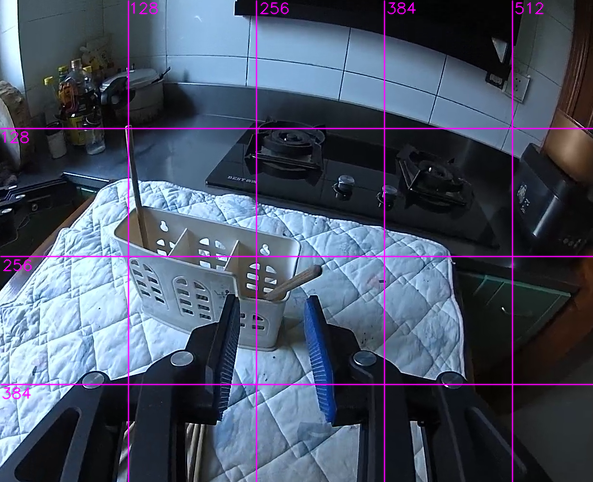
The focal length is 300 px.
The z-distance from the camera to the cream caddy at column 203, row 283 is 271 mm.
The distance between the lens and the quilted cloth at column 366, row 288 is 448 mm.
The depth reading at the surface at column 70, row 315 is 322 mm.
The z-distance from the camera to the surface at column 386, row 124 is 904 mm.
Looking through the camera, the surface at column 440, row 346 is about 379 mm away.
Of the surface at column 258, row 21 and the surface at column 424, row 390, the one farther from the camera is the surface at column 258, row 21.
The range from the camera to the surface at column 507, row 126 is 815 mm.
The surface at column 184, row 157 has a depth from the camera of 721 mm.
